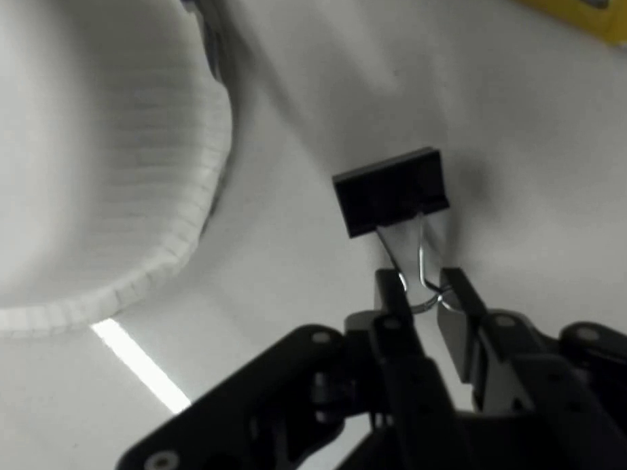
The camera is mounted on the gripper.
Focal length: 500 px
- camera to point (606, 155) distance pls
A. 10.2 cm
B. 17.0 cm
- B.
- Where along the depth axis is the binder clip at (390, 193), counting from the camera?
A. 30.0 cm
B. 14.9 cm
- B.
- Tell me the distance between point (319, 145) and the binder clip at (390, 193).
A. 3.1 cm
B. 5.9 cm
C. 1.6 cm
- A.
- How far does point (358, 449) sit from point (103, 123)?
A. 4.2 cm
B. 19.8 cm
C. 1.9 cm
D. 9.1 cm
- D.
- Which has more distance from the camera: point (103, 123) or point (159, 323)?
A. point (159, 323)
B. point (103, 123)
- A.
